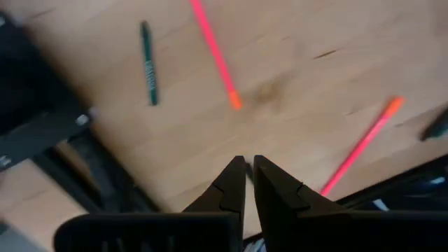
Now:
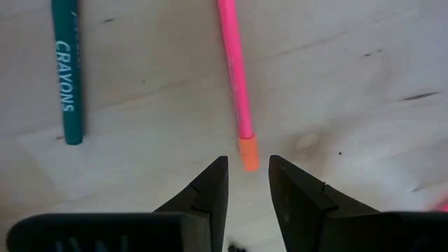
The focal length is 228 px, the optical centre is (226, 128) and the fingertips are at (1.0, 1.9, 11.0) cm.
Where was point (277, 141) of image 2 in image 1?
[250, 90]
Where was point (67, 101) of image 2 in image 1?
[151, 85]
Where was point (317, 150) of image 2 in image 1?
[274, 93]
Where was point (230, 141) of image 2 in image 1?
[224, 95]
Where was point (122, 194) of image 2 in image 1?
[178, 131]
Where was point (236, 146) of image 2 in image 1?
[227, 97]
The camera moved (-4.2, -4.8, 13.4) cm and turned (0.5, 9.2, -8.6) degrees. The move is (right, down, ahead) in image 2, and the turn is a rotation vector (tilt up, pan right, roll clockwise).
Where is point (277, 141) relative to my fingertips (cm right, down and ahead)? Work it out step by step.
Match in image 1: (250, 90)
Lens distortion: small
With the camera's turn undone = (250, 90) rotated by (-0.5, -9.2, 8.6) degrees = (219, 94)
Parallax in x = 219 - 277 = -58 px
Pixels from centre = 219 - 226 = -7 px
Depth = (focal length * move right - pixels from centre * move ahead) / parallax = (228 * (-4.2) - (-7) * 13.4) / (-58) = (-957.6 - (-93.8)) / (-58) = -863.8 / (-58) = 14.9 cm
Right of the camera = (x - centre x) * depth / focal length = (277 - 226) * 14.9 / 228 = 3.3 cm
Down from the camera = (y - centre y) * depth / focal length = (141 - 128) * 14.9 / 228 = 0.8 cm
From the fingertips = (right, down, depth) - fingertips = (3.3, 0.8, 14.9) - (1.0, 1.9, 11.0) = (2.3, -1.1, 3.9) cm
Between the fingers? no
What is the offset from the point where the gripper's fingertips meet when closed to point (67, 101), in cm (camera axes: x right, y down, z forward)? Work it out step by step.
Match in image 1: (151, 85)
Lens distortion: small
With the camera's turn undone = (151, 85) rotated by (-0.5, -9.2, 8.6) degrees = (116, 70)
Parallax in x = 116 - 67 = 49 px
Pixels from centre = 116 - 226 = -110 px
Depth = (focal length * move right - pixels from centre * move ahead) / parallax = (228 * (-4.2) - (-110) * 13.4) / 49 = (-957.6 - (-1474)) / 49 = 516.4 / 49 = 10.5 cm
Right of the camera = (x - centre x) * depth / focal length = (67 - 226) * 10.5 / 228 = -7.3 cm
Down from the camera = (y - centre y) * depth / focal length = (101 - 128) * 10.5 / 228 = -1.2 cm
From the fingertips = (right, down, depth) - fingertips = (-7.3, -1.2, 10.5) - (1.0, 1.9, 11.0) = (-8.3, -3.1, -0.5) cm
Between the fingers? no
